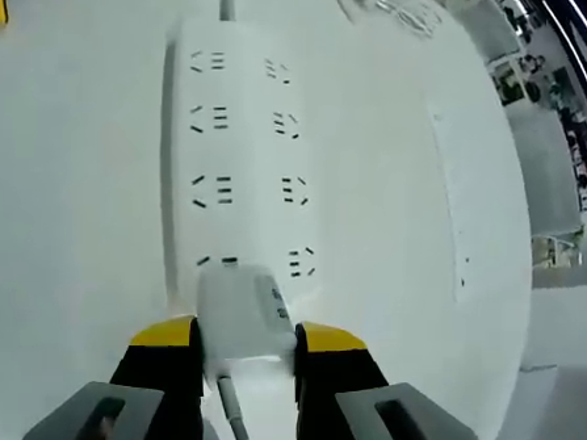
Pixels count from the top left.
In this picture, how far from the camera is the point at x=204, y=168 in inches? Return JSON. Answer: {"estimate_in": 5.9}
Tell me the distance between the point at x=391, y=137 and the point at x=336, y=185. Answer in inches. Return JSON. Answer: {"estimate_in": 4.2}
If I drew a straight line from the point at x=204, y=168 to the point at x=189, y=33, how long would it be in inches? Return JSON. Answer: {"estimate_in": 4.4}
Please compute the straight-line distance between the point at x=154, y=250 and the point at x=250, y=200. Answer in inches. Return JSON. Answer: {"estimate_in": 2.7}
